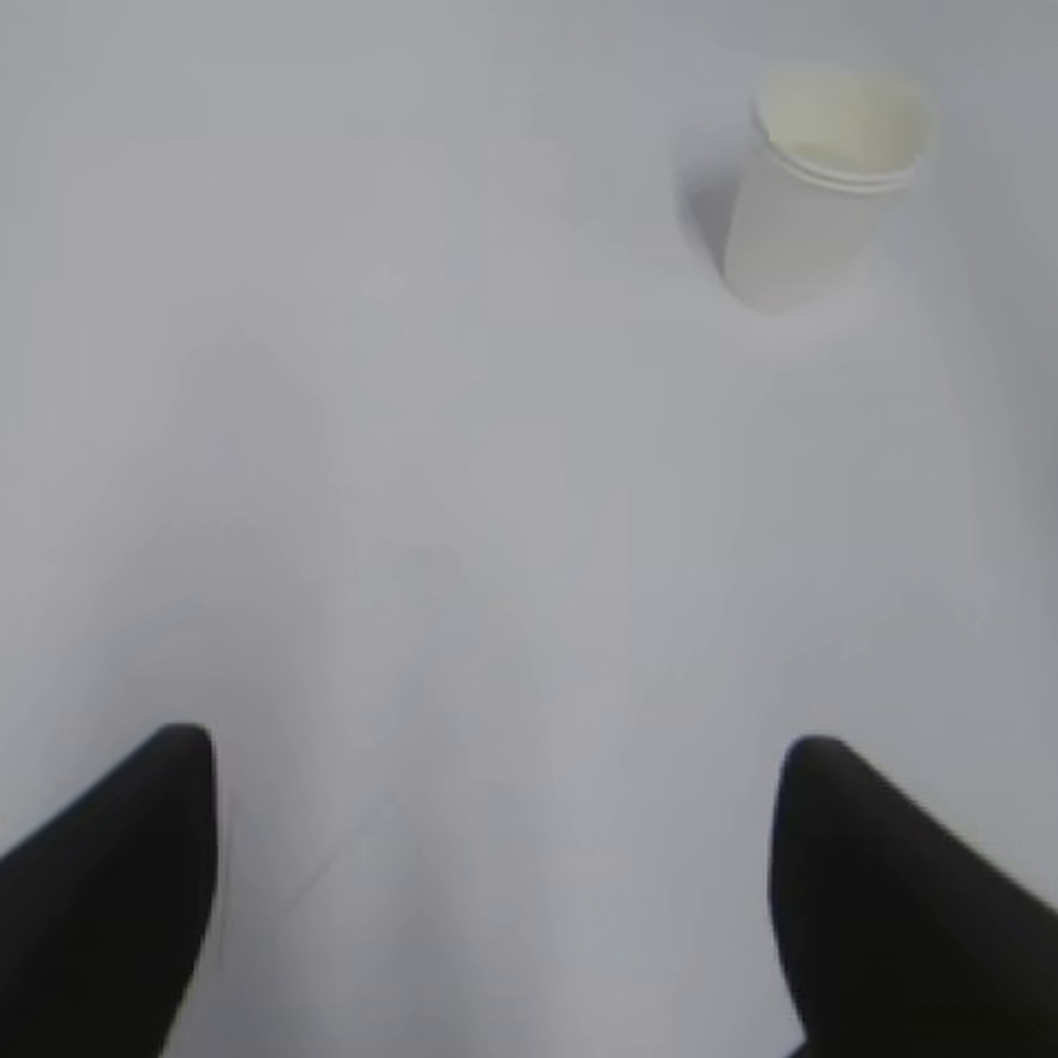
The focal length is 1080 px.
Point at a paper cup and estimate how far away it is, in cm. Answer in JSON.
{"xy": [843, 133], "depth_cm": 46.2}
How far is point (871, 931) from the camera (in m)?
0.096
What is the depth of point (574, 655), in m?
0.377
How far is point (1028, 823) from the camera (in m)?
0.360
